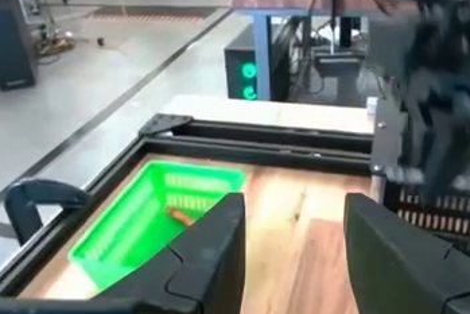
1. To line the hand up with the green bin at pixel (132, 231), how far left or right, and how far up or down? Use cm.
Relative to where the gripper currently aims, the green bin at pixel (132, 231) lies 13.9 cm to the left and 18.1 cm down.
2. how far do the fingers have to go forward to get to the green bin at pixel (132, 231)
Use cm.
Only counting the approach direction, the green bin at pixel (132, 231) is forward of the fingertip plane by 28.4 cm.
